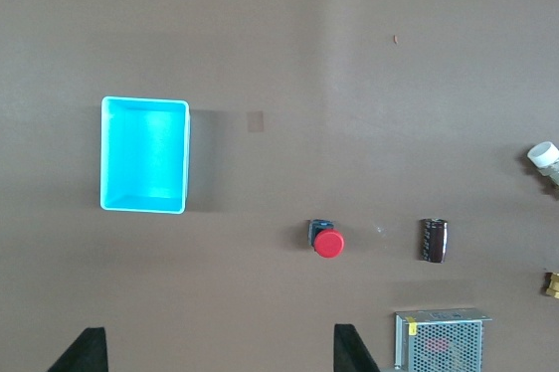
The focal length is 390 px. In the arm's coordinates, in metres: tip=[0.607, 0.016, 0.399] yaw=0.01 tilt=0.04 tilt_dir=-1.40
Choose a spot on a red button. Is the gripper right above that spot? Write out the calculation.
Red button: pixel (328, 242)
Spot straight below the gripper: (238, 196)
Offset right in the image ≈ 0.117 m
Offset up in the image ≈ -0.051 m
Image right, in the arm's axes = (cos(yaw), sin(yaw)) = (cos(0.01), sin(0.01)) = (1.000, 0.010)
Image up, in the arm's axes = (-sin(yaw), cos(yaw)) = (-0.010, 1.000)
Move = offset right × image right + offset up × image up = 0.117 × (1.000, 0.010) + (-0.051) × (-0.010, 1.000) = (0.118, -0.050) m
Target = tip + move = (0.607, 0.016) + (0.118, -0.050) = (0.725, -0.034) m
Length of the move = √(0.118² + (-0.050)²) = 0.128 m
Lined up (within 0.02 m)? 0.128 ≥ 0.02, so no
